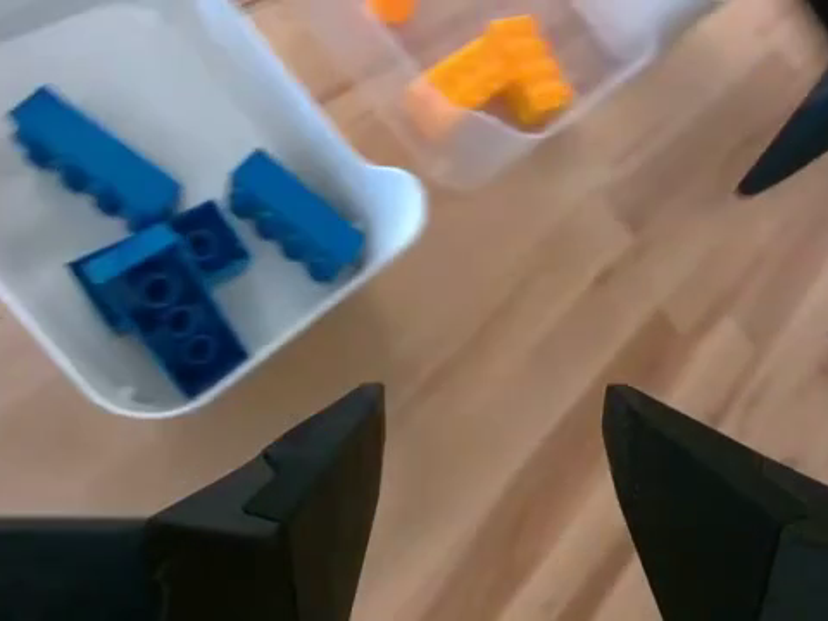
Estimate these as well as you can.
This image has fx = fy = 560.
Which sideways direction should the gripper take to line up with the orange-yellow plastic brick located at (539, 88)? right
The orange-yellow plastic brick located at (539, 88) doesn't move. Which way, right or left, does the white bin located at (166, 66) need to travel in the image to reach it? right
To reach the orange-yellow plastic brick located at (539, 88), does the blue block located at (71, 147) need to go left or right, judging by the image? right
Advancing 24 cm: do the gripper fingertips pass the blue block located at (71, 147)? yes
